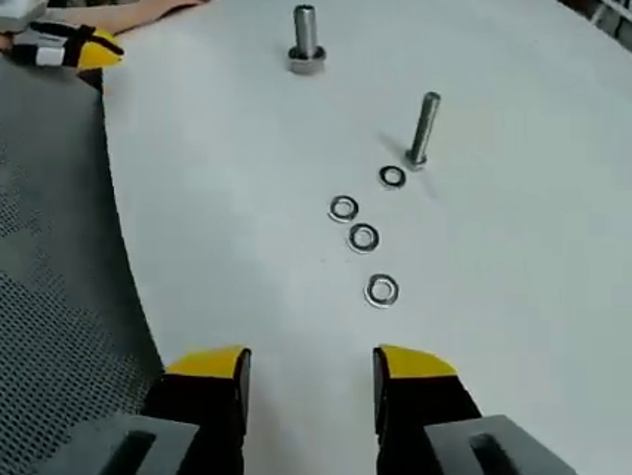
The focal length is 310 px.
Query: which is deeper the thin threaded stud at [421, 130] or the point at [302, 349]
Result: The thin threaded stud at [421, 130]
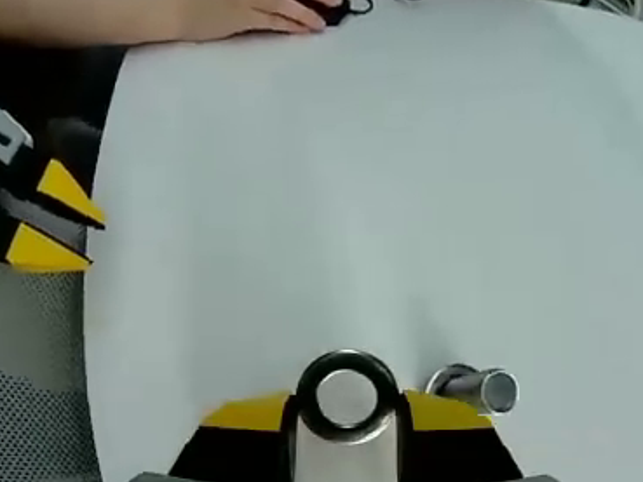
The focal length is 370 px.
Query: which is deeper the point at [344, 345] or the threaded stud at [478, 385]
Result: The point at [344, 345]
